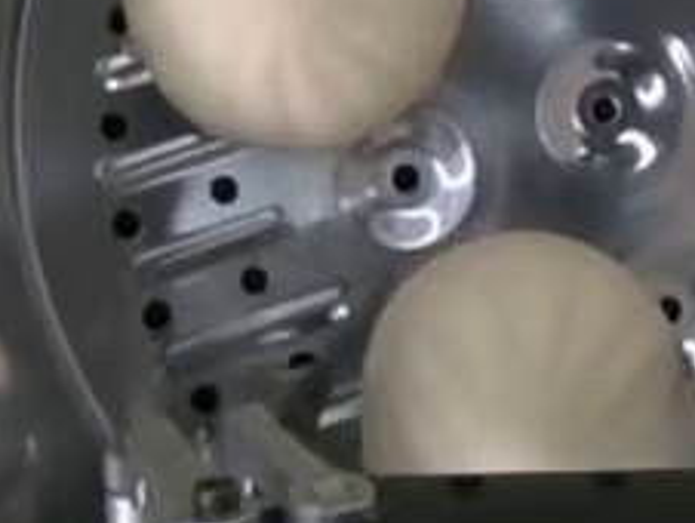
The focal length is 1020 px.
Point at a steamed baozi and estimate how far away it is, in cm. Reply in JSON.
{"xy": [527, 367], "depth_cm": 23.1}
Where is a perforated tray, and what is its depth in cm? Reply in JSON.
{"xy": [610, 90], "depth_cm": 25.0}
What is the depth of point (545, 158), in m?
0.249
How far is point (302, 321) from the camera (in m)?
0.245
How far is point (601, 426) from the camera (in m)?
0.230
